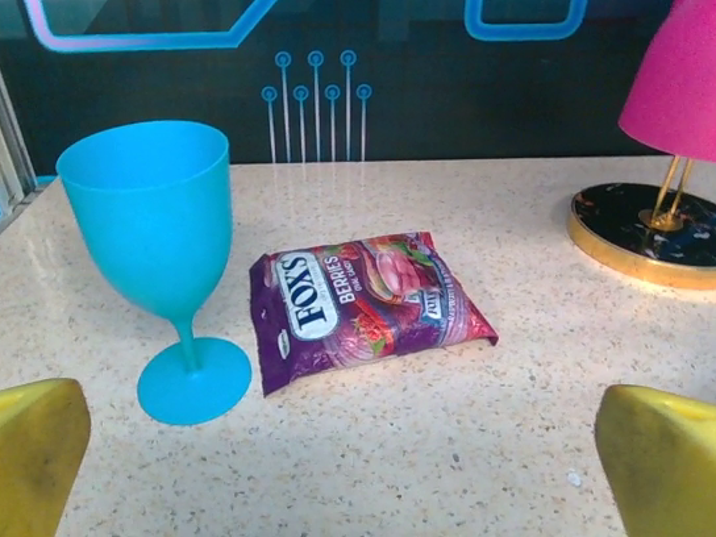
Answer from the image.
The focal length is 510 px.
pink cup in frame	no
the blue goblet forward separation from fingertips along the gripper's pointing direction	14 centimetres
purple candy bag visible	yes
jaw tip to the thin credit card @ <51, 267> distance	thin credit card not visible
